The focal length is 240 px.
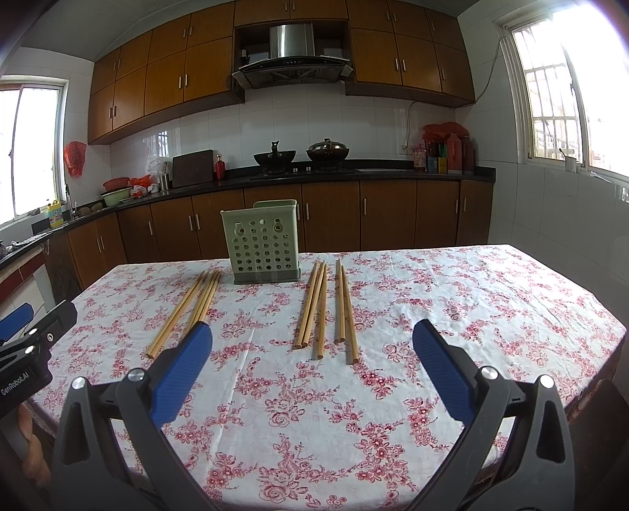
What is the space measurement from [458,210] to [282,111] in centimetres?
161.7

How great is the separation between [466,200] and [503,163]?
468 millimetres

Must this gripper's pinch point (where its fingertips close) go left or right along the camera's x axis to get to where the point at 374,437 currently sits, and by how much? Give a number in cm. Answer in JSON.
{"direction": "right", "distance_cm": 5.1}

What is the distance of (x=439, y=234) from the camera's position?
1.616m

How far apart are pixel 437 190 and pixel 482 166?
633mm

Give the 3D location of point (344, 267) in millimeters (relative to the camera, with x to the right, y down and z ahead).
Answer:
(64, 23, 487)

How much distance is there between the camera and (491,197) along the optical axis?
4.987ft

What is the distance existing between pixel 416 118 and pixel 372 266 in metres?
2.010

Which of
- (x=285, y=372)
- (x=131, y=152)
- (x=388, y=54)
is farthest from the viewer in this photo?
(x=131, y=152)

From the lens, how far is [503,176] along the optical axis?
4.441 ft

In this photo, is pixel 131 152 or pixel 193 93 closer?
pixel 193 93

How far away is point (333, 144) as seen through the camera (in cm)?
156.5

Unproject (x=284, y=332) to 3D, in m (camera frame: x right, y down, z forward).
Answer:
(-0.039, 0.100, 0.306)

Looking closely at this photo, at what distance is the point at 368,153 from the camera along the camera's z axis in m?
1.923

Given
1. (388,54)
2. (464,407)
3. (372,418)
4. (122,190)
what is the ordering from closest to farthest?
(464,407), (372,418), (388,54), (122,190)

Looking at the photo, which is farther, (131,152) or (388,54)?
(131,152)

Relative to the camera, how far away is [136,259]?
62.38 inches

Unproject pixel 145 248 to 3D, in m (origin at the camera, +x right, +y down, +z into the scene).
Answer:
(-1.310, -0.064, 1.554)

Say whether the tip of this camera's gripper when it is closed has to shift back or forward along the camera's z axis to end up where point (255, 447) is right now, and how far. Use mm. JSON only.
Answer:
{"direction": "forward", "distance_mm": 23}

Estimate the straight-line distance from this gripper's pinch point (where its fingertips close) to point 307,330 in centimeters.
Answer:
17.9

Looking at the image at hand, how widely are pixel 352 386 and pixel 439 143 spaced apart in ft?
7.128

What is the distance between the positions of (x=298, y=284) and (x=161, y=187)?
6.815 feet

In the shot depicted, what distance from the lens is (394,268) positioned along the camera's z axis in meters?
0.473

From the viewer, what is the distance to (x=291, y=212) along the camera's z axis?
1.284 ft

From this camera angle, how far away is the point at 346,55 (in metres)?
1.444

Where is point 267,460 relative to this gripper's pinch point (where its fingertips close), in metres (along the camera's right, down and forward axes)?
(-0.039, 0.129, 0.012)

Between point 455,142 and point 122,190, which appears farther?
point 122,190
